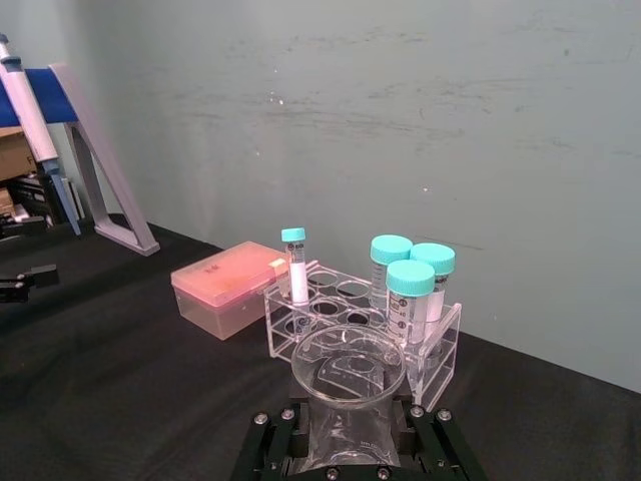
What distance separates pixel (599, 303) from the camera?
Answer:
57.3 centimetres
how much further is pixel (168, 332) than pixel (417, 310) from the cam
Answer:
14.8 centimetres
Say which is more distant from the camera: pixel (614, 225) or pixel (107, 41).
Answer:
pixel (107, 41)
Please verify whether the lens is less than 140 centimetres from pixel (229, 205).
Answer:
yes
